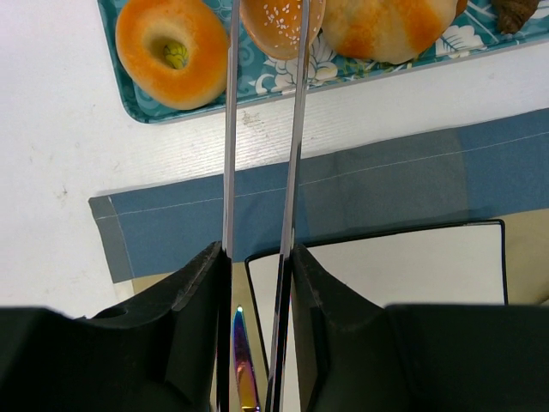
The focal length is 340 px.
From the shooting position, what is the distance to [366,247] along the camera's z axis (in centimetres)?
28.5

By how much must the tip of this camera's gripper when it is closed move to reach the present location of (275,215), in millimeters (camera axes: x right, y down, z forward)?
(10, -13, 147)

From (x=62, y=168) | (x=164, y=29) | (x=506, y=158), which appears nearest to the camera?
(x=164, y=29)

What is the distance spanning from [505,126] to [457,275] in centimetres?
12.8

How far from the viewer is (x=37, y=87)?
30.6 cm

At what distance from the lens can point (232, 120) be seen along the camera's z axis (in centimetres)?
29.0

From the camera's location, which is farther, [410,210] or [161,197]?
[161,197]

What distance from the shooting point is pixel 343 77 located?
26.9 centimetres

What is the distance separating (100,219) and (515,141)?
370mm

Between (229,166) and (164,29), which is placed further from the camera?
(229,166)

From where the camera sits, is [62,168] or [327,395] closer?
[327,395]

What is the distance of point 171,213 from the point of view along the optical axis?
309mm

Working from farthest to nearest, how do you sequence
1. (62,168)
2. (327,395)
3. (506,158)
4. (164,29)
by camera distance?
1. (62,168)
2. (506,158)
3. (164,29)
4. (327,395)

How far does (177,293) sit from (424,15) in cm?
23.1

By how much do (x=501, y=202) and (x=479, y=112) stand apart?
0.078 metres

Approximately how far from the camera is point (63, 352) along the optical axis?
0.135 ft

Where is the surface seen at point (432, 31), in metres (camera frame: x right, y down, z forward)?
(0.108, -0.121, 0.222)

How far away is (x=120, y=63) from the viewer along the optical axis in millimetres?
285

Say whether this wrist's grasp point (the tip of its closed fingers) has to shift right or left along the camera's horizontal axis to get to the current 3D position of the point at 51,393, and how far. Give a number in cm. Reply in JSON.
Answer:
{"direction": "left", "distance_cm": 2.1}

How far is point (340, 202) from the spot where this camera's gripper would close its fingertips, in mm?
158

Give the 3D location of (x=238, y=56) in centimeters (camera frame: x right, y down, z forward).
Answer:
(-2.7, -13.1, 28.1)

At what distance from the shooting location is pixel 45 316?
3.8 cm

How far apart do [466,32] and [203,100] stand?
21.6 cm

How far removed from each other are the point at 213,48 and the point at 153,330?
23.9 centimetres

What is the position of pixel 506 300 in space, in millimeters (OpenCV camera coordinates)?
(198, 75, 279)

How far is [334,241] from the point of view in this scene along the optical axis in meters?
0.289

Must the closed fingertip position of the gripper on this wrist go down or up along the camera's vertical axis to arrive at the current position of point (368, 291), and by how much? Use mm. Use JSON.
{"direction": "down", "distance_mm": 53}
